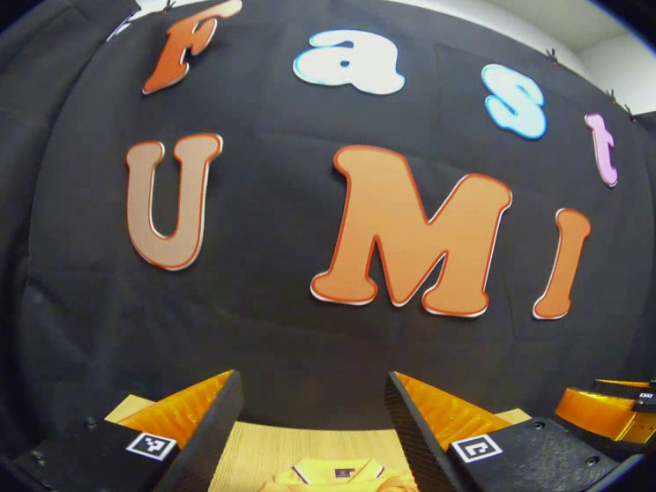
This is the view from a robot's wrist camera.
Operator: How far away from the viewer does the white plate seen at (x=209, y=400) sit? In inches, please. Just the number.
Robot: Not in frame.
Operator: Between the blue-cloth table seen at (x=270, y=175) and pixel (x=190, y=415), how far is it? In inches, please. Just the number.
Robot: Not in this picture.
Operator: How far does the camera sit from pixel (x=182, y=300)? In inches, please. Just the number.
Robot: 20.2
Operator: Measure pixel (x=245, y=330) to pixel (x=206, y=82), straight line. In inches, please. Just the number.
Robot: 24.9
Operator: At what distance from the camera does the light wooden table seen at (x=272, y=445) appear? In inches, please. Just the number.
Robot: 18.8
